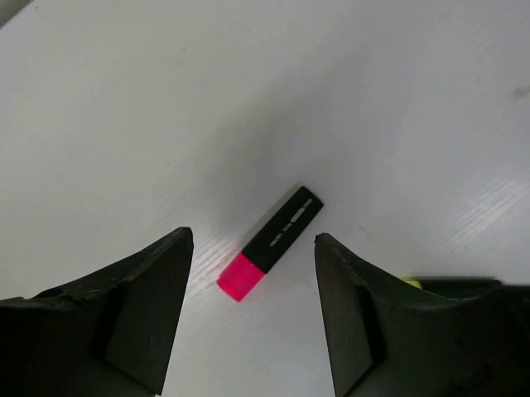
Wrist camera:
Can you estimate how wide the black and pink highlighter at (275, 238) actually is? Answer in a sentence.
A gripper closing on the black and pink highlighter at (275, 238) needs an opening of about 0.026 metres.
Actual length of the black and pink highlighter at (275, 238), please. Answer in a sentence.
The longest side of the black and pink highlighter at (275, 238) is approximately 0.104 metres.
